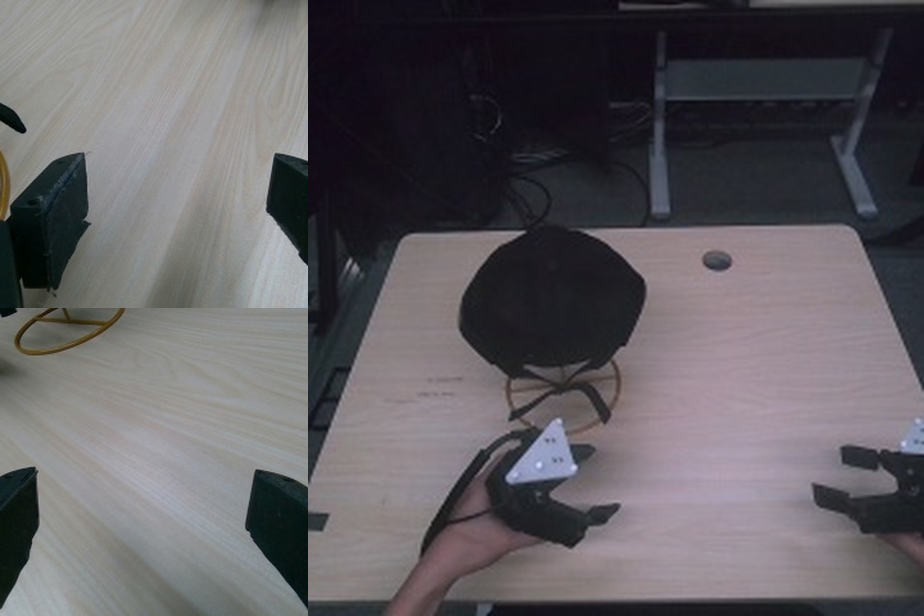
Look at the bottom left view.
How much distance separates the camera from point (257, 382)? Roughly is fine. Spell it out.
eight inches

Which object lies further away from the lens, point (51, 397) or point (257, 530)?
point (51, 397)

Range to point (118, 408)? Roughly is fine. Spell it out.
nine inches

